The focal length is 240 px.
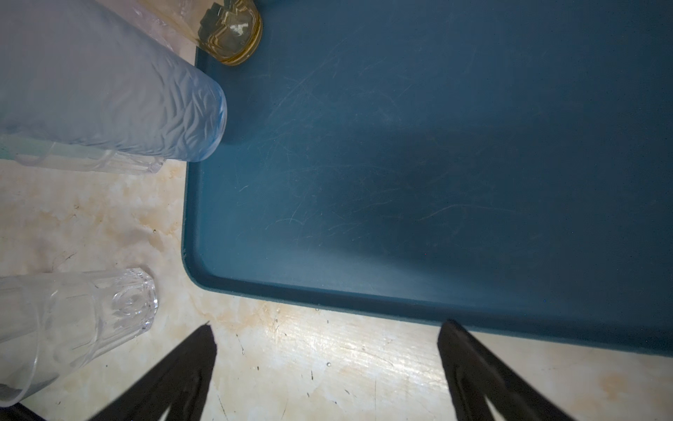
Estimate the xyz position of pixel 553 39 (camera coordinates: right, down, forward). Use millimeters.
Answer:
(148, -98, 154)

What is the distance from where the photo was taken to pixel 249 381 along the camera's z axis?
205 mm

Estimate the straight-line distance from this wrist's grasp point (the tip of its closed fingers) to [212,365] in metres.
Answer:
0.046

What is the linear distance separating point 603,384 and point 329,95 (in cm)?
24.7

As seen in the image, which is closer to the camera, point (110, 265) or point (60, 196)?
point (110, 265)

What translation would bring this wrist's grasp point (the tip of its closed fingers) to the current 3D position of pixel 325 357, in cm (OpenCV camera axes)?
(0.0, 6.6, 9.2)

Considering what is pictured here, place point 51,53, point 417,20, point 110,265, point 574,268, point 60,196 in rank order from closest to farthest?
point 51,53 → point 574,268 → point 417,20 → point 110,265 → point 60,196

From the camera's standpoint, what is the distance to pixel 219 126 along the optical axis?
7.40 inches

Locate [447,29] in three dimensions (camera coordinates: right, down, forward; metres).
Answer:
(0.089, -0.118, 0.174)

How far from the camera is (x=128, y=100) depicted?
0.422 feet

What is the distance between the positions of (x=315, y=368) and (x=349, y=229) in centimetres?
10.8

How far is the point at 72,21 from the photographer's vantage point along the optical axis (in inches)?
3.82

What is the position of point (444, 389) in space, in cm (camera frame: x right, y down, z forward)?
(8.0, 12.1, 16.0)

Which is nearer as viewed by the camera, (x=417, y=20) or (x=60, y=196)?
(x=417, y=20)

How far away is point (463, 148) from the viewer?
164 mm

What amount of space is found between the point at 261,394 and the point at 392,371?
114 millimetres

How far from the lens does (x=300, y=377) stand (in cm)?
19.2

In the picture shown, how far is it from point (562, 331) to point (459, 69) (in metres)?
0.168

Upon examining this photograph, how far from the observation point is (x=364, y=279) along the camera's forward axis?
178 millimetres

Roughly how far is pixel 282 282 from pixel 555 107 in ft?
0.735

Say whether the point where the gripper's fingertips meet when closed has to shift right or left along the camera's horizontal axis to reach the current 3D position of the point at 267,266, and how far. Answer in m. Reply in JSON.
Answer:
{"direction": "left", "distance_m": 0.050}

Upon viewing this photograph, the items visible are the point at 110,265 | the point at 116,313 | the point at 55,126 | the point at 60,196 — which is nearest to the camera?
the point at 55,126

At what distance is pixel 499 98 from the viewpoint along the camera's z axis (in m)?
0.160

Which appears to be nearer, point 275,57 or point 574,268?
point 574,268

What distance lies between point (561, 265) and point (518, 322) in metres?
0.042

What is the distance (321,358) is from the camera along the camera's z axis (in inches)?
7.38

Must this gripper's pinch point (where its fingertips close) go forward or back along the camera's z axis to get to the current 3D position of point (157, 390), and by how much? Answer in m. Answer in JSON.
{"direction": "back", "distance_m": 0.030}
